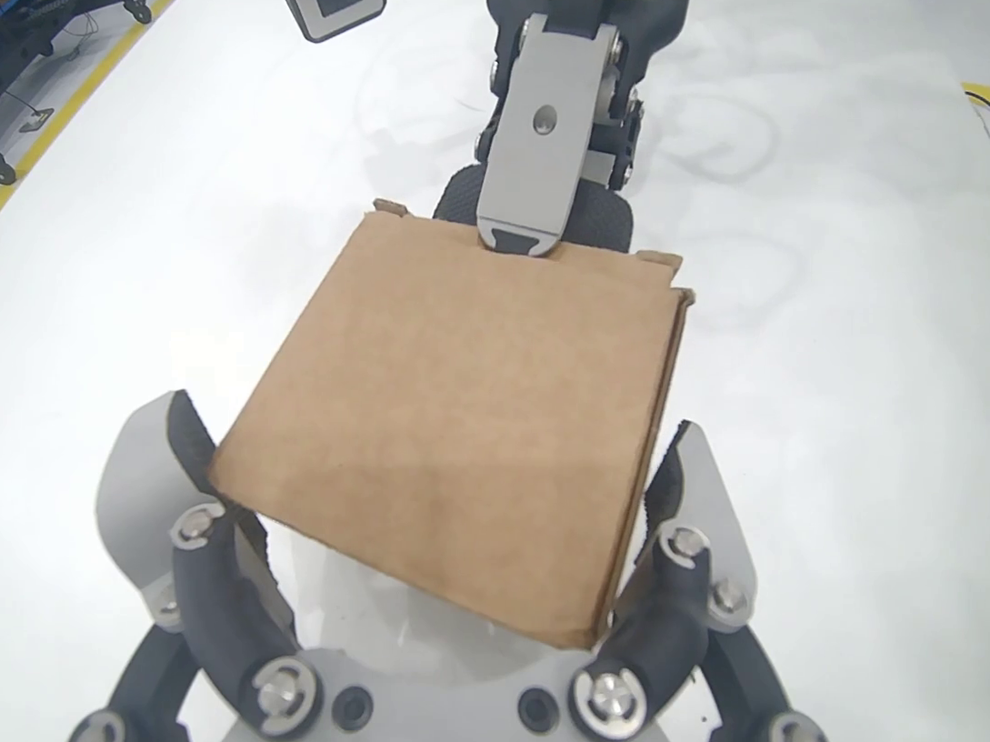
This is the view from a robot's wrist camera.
the carton aperture needed = 3.3 inches
estimated depth of the carton = 3.4 inches
